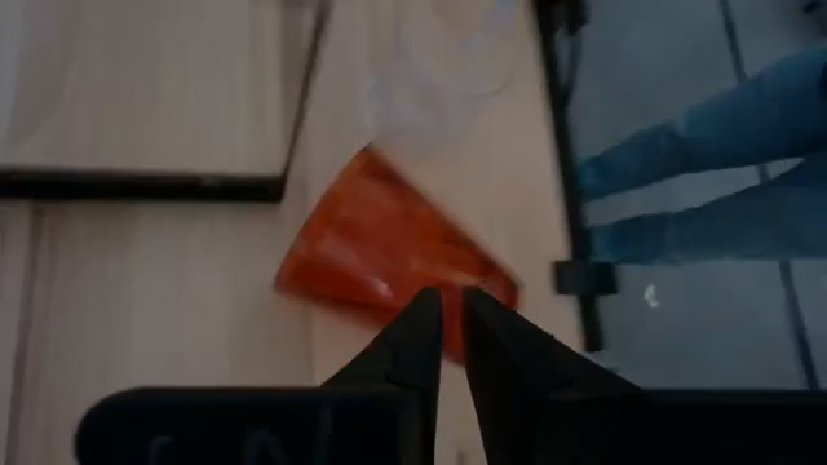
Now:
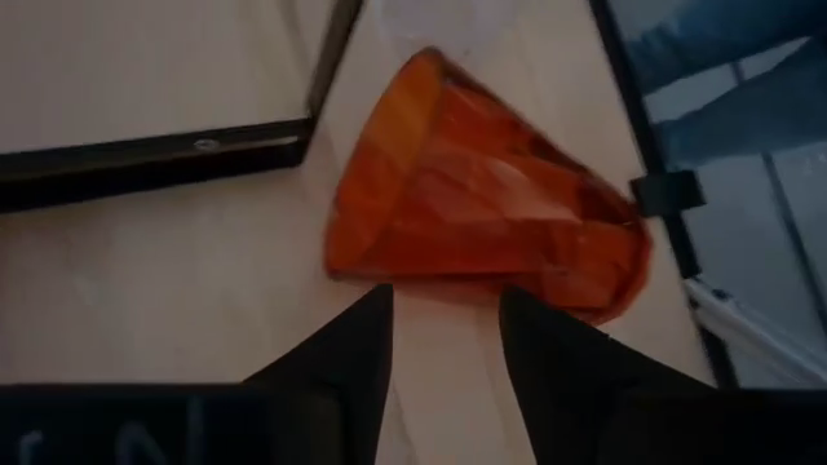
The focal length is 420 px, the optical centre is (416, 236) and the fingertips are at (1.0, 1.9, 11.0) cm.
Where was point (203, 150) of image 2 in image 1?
[205, 184]
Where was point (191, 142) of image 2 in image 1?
[198, 178]
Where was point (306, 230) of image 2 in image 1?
[272, 252]
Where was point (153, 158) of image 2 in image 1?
[171, 184]
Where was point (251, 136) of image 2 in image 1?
[239, 179]
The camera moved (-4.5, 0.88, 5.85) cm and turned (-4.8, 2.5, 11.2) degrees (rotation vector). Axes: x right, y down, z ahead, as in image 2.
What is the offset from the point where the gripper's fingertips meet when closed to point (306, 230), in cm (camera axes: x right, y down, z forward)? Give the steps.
In image 1: (272, 252)
Lens distortion: small
Without the rotation = (272, 252) rotated by (4.8, -2.5, -11.2) degrees = (254, 247)
Parallax in x = 254 - 306 = -52 px
Pixels from centre = 254 - 416 = -162 px
Depth = (focal length × move right - pixels from centre × move ahead) / parallax = (420 × (-4.5) - (-162) × 5.85) / (-52) = (-1890 - (-947.7)) / (-52) = -942.3 / (-52) = 18.1 cm
Right of the camera = (x - centre x) × depth / focal length = (306 - 416) × 18.1 / 420 = -4.7 cm
Down from the camera = (y - centre y) × depth / focal length = (230 - 236) × 18.1 / 420 = -0.3 cm
Offset = (right, down, depth) - fingertips = (-4.7, -0.3, 18.1) - (1.0, 1.9, 11.0) = (-5.7, -2.2, 7.1) cm
Would the fingertips close on that exact spot? no
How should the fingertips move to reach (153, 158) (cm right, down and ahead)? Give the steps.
In image 1: (171, 184)
Lens distortion: small
Without the rotation = (171, 184) rotated by (4.8, -2.5, -11.2) degrees = (134, 199)
Parallax in y = 199 - 158 = 41 px
Pixels from centre = 199 - 236 = -37 px
Depth = (focal length × move down - pixels from centre × move ahead) / parallax = (420 × 0.88 - (-37) × 5.85) / 41 = (369.6 - (-216.45)) / 41 = 586.05 / 41 = 14.3 cm
Right of the camera ≈ -9.1 cm
Down from the camera ≈ -2.7 cm
Offset = (right, down, depth) - fingertips = (-9.1, -2.7, 14.3) - (1.0, 1.9, 11.0) = (-10.1, -4.6, 3.3) cm
Would the fingertips close on that exact spot? no
